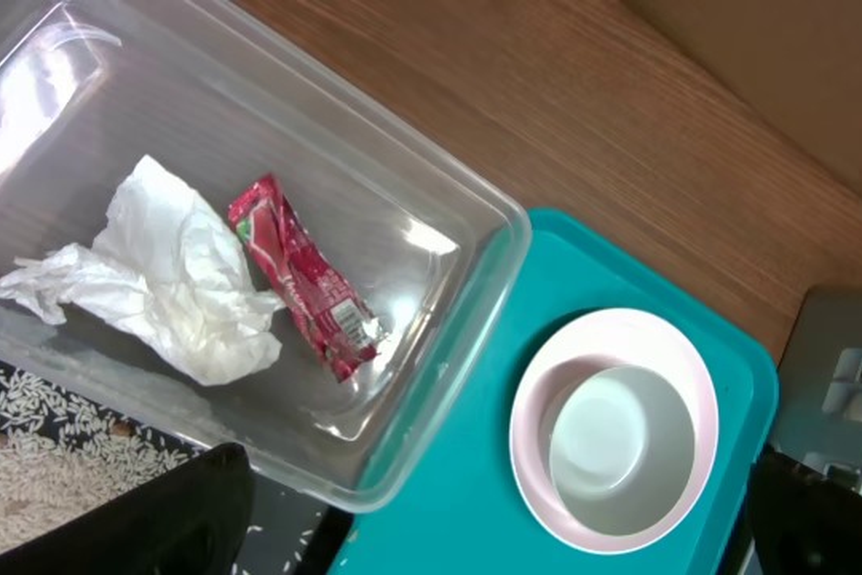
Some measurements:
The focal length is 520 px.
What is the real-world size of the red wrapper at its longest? approx. 128 mm
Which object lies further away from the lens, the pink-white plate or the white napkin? the pink-white plate
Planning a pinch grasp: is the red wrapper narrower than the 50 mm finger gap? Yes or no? yes
